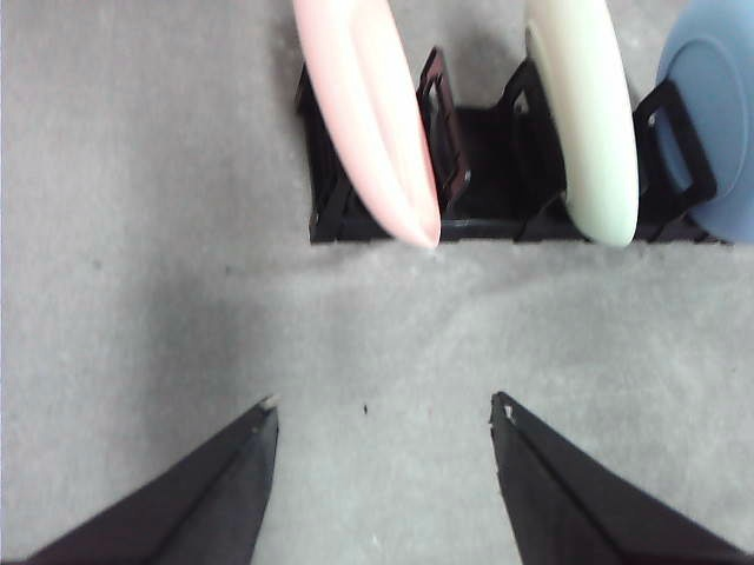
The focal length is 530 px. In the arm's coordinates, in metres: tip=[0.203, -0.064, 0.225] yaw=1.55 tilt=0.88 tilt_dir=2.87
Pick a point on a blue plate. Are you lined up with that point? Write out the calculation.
Blue plate: pixel (708, 58)
Spot straight below the gripper: (280, 503)
Gap right in the image ≈ 0.259 m
Gap up in the image ≈ 0.287 m
Image right, in the arm's axes = (cos(yaw), sin(yaw)) = (cos(1.55), sin(1.55)) = (0.021, 1.000)
Image up, in the arm's axes = (-sin(yaw), cos(yaw)) = (-1.000, 0.021)
Move = gap right × image right + gap up × image up = 0.259 × (0.021, 1.000) + 0.287 × (-1.000, 0.021) = (-0.282, 0.265) m
Goal = tip + move = (0.203, -0.064) + (-0.282, 0.265) = (-0.079, 0.201) m
Distance to move = √((-0.282)² + 0.265²) = 0.387 m
Lined up (within 0.02 m)? 0.387 ≥ 0.02, so no
